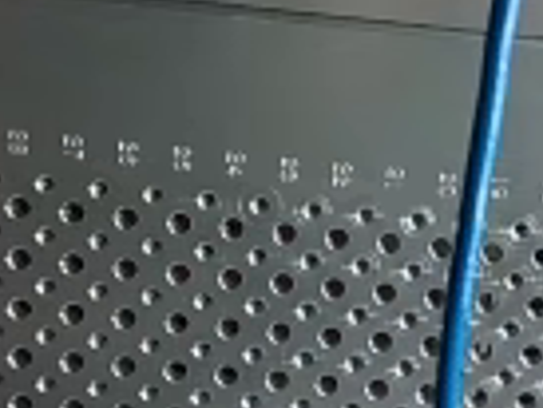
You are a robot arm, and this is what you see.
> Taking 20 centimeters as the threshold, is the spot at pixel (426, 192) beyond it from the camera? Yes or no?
Yes.
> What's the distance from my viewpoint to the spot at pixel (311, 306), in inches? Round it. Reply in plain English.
The spot at pixel (311, 306) lies at roughly 18 inches from the camera.
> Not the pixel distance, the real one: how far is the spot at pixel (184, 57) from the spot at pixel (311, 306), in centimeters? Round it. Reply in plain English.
distance from the spot at pixel (184, 57) to the spot at pixel (311, 306) is roughly 10 centimeters
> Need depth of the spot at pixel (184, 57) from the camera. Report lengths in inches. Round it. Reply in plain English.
The spot at pixel (184, 57) is at a depth of 18 inches.
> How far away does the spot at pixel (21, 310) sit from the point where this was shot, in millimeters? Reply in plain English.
In this image, the depth of the spot at pixel (21, 310) is roughly 487 millimeters.
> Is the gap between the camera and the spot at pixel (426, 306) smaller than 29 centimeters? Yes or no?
No.
